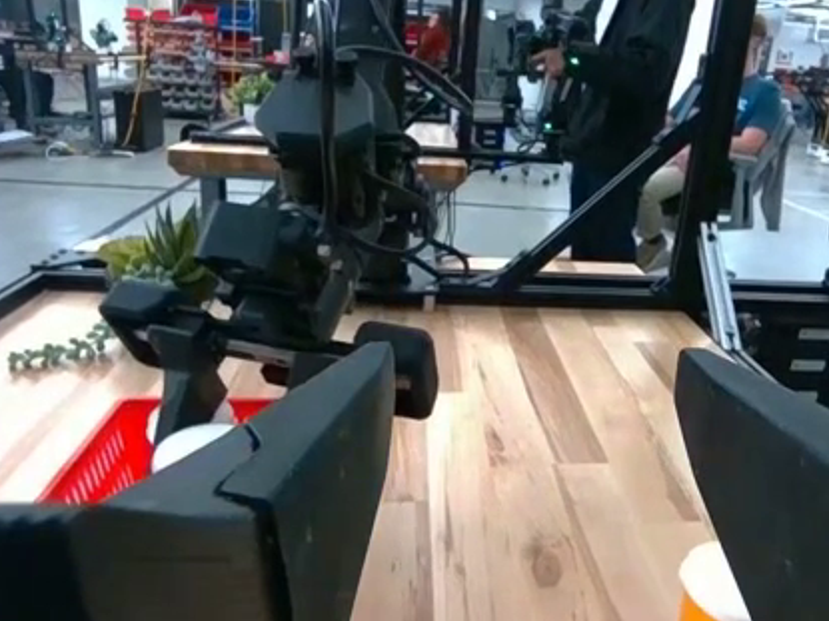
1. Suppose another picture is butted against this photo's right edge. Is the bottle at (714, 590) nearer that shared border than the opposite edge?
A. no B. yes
B
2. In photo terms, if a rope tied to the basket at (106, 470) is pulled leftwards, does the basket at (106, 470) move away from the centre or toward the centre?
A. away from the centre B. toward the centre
A
